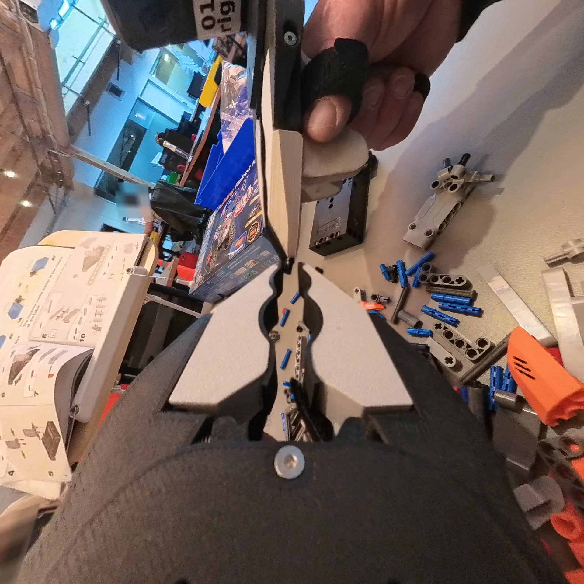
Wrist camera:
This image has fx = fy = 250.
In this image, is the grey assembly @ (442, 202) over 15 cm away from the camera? yes
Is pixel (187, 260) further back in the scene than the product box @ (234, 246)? yes
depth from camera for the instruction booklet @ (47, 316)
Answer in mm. 363 mm
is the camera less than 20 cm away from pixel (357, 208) no
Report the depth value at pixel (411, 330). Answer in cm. 17 cm
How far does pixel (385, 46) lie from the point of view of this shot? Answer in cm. 14 cm
